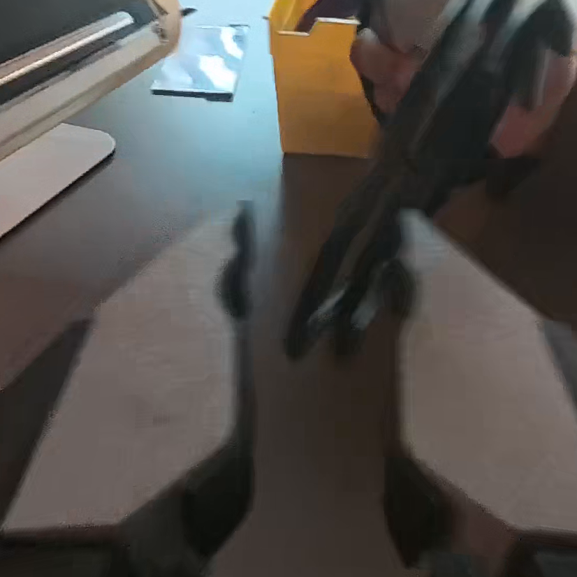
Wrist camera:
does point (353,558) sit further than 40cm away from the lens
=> no
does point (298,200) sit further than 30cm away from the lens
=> yes
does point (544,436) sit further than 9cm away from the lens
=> no
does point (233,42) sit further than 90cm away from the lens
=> no
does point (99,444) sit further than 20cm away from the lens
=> no
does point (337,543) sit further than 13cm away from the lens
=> yes
